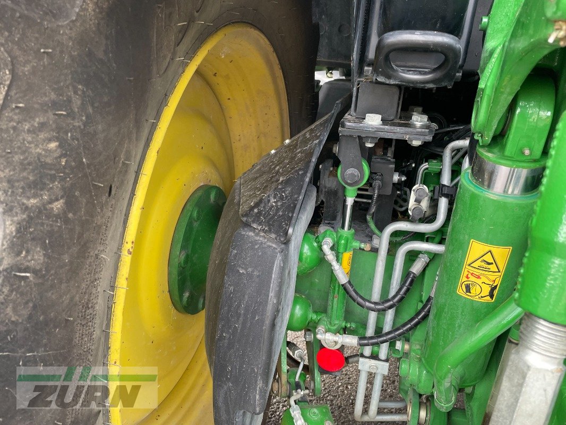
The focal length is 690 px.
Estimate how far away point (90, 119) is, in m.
1.02
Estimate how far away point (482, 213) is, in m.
1.08
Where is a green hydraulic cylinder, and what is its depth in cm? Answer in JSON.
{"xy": [479, 257], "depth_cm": 110.6}
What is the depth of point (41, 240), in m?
0.99
